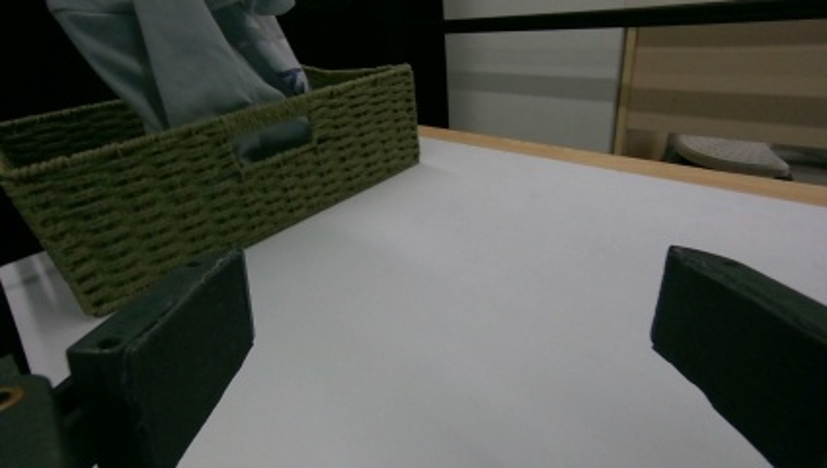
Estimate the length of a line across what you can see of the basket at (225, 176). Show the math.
Actual size: about 37.4 cm
Edges: (25, 223), (418, 150)
Size in the image = sqrt((418 - 25)^2 + (223 - 150)^2) = 400 px
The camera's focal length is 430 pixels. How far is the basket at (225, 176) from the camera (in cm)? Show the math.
Depth = focal length * actual size / size in the image = 430 * 37.4 / 400 = 40.2 cm
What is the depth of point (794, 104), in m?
1.121
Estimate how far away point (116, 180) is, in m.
0.310
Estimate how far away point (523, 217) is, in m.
0.387
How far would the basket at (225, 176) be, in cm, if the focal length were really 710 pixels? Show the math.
Depth = focal length * actual size / size in the image = 710 * 37.4 / 400 = 66.4 cm
